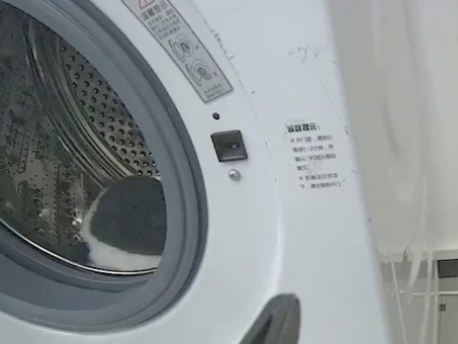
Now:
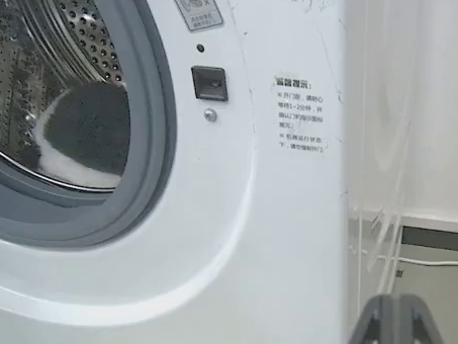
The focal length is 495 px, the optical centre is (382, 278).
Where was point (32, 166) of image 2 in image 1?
[83, 261]
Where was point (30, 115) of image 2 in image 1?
[76, 220]
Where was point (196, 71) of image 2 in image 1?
[215, 137]
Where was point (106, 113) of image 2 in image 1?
[142, 201]
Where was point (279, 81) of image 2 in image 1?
[290, 128]
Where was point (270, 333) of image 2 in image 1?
out of view
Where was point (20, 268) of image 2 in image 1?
out of view
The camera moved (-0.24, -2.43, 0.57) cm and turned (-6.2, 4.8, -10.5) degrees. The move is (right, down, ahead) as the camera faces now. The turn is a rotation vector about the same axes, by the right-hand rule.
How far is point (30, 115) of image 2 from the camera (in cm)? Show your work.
In image 1: (76, 220)
Lens distortion: too large to triangulate
Depth by eye ≈ 53.6 cm
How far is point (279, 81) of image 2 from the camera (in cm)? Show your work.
In image 1: (290, 128)
Lens distortion: small
Without the rotation = (290, 128) rotated by (6.2, -4.8, 10.5) degrees = (278, 45)
Disparity in y = 45 - 81 = -36 px
Pixels from centre = 45 - 278 = -233 px
Depth = (focal length * move down - pixels from centre * move ahead) / disparity = (495 * (-2.43) - (-233) * 0.57) / (-36) = (-1202.85 - (-132.81)) / (-36) = -1070.04 / (-36) = 29.7 cm
